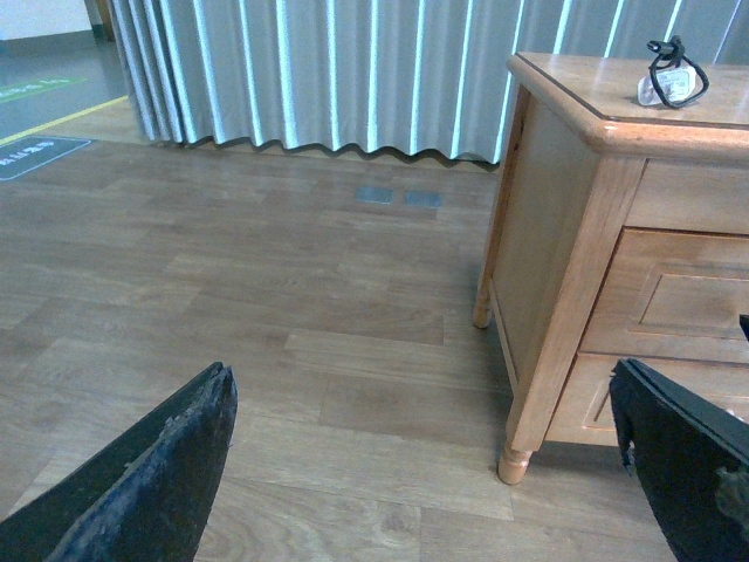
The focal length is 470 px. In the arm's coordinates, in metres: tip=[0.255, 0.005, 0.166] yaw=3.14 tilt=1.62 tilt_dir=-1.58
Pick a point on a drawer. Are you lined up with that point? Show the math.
Drawer: at (682, 196)
Spot straight below the gripper: below the image
Gap right in the image ≈ 0.262 m
Gap up in the image ≈ 0.308 m
Image right, in the arm's axes = (cos(yaw), sin(yaw)) = (cos(3.14), sin(3.14)) = (-1.000, 0.002)
Image up, in the arm's axes = (-sin(yaw), cos(yaw)) = (-0.002, -1.000)
Move = gap right · image right + gap up · image up = 0.262 · (-1.000, 0.002) + 0.308 · (-0.002, -1.000) = (-0.263, -0.307) m
New position = tip + move = (0.255, 0.005) + (-0.263, -0.307) = (-0.008, -0.302) m
Length of the move = √((-0.263)² + (-0.307)²) = 0.404 m
Lined up (within 0.02 m)? 0.404 ≥ 0.02, so no
